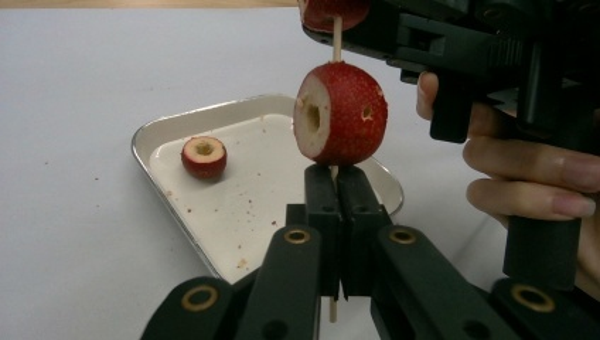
At what distance from the camera does pixel (542,224) appear? Reply in plain English. It's roughly 11.8 centimetres from the lens.
Please estimate how far pixel (399,95) lies from pixel (164,44). Reply in plain English. Looks like 28.1 centimetres.
Which sits in front relative to the camera, pixel (535,97) or pixel (394,261)? Reply in plain English. Pixel (394,261), it seems.
Depth of pixel (399,95) from the viewer? Reply in plain English. Approximately 38.6 centimetres.
